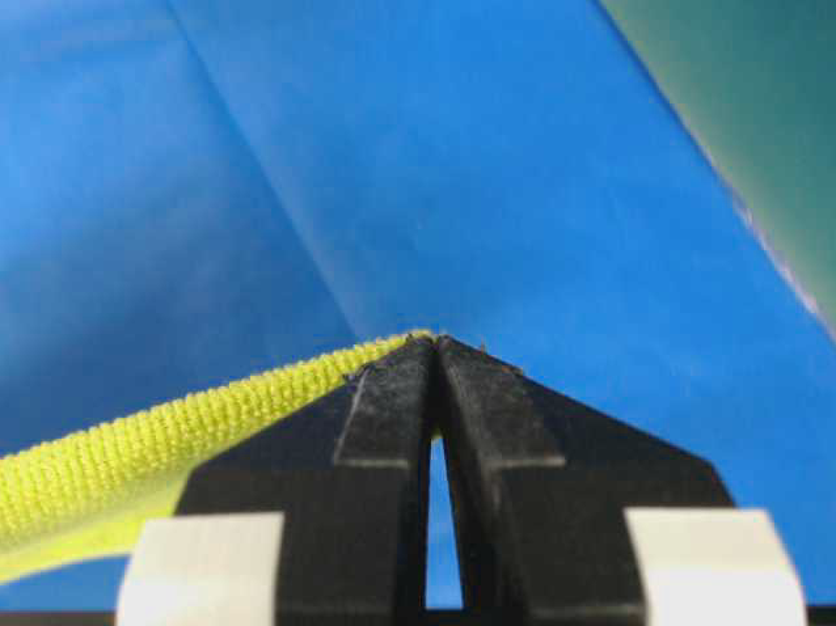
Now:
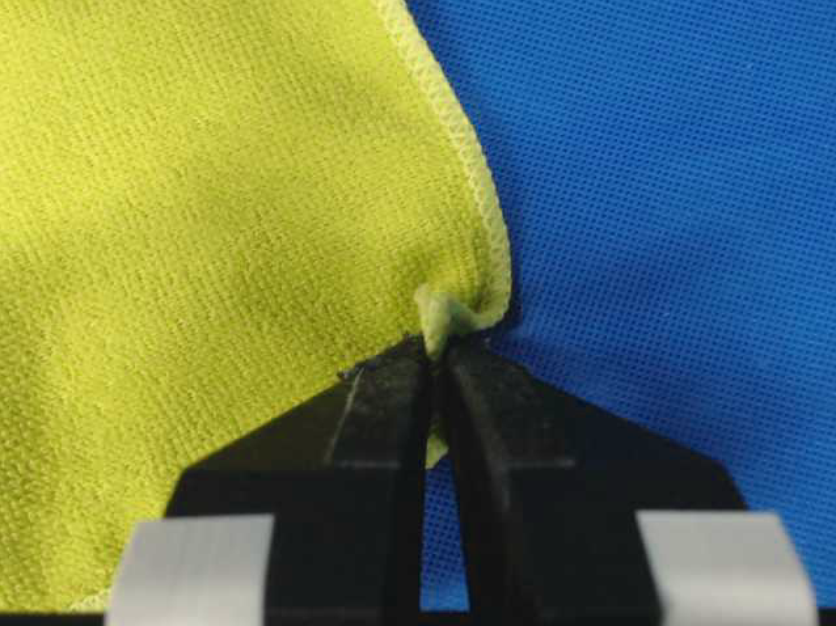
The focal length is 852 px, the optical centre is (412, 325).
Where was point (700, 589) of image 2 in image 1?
on the gripper
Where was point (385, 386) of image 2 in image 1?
on the gripper
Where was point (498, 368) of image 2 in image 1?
on the gripper
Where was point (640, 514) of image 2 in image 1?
on the gripper
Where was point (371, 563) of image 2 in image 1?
on the gripper
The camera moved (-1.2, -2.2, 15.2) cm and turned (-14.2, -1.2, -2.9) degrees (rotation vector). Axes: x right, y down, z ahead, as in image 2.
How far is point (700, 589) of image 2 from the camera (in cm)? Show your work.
In image 1: it moves with the camera, so can't triangulate
Estimated depth ≈ 7.7 cm
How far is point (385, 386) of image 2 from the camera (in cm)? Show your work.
In image 1: it moves with the camera, so can't triangulate
Estimated depth ≈ 12.0 cm
